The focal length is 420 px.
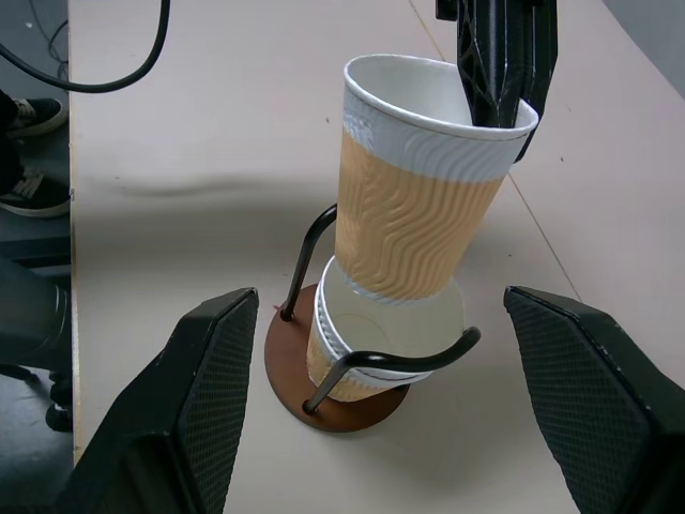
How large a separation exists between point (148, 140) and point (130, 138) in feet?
0.048

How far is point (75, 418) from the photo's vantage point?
0.814 ft

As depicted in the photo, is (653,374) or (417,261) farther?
(417,261)

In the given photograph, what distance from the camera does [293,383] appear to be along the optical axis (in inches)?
11.00

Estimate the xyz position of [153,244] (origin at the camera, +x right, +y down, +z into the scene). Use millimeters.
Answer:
(-135, -9, 312)

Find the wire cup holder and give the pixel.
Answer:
[287,366]

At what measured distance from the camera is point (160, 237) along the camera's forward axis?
0.316m

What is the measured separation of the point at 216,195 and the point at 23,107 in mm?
1087

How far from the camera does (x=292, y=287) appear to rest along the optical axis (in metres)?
0.256

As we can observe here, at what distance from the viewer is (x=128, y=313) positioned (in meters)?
0.284

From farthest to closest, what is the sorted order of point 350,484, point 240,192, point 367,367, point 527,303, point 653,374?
point 240,192, point 350,484, point 367,367, point 527,303, point 653,374

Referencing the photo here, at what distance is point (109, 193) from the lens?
1.065 ft

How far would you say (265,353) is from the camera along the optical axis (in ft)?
0.939

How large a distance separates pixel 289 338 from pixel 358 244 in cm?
14.0

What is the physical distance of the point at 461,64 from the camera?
15.4 cm

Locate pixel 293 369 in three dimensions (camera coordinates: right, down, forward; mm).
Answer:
(-29, 76, 284)

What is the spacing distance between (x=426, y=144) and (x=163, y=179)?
0.271m

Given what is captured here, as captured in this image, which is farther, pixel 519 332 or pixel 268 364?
pixel 268 364
